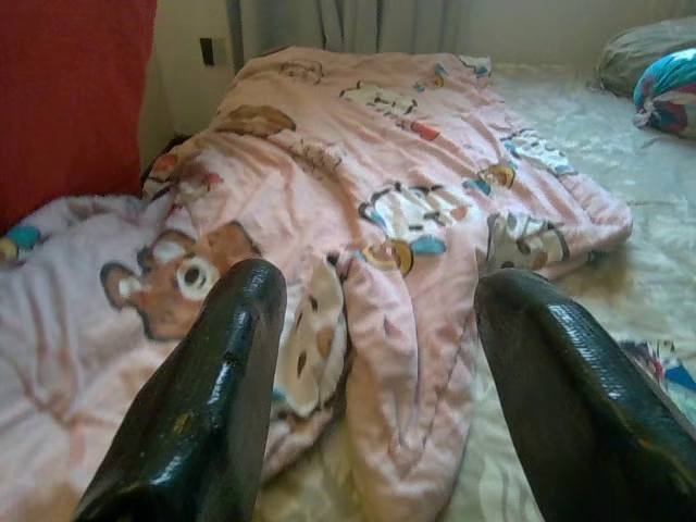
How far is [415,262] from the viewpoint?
0.507 metres

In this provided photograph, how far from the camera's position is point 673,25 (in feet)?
3.723

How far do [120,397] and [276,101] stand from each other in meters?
0.763

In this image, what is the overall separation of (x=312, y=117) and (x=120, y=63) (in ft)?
1.321

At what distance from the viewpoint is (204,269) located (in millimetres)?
518

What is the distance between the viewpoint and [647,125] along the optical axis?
0.994 m

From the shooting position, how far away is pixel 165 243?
0.559 m

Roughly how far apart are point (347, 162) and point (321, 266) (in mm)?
345

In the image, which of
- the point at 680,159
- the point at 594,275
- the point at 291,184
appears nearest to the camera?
the point at 594,275

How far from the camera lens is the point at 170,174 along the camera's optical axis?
810 mm

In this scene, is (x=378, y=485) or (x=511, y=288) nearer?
(x=511, y=288)

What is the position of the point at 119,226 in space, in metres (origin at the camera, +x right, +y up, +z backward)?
(-0.305, 0.047, -0.585)

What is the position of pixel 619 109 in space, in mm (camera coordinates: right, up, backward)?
(703, 390, -1094)

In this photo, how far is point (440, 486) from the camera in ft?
1.105

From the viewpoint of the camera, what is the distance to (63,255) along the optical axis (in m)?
0.465

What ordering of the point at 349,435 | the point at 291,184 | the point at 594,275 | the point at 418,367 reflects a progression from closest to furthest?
1. the point at 349,435
2. the point at 418,367
3. the point at 594,275
4. the point at 291,184

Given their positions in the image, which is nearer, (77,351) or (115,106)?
(77,351)

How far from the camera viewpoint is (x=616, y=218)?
62.9 cm

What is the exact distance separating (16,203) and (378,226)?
1.428 feet

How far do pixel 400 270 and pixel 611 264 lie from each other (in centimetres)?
32.8

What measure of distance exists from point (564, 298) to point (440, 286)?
389 millimetres

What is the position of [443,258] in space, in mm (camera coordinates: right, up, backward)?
(110, 4, -490)

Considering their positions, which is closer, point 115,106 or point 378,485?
point 378,485
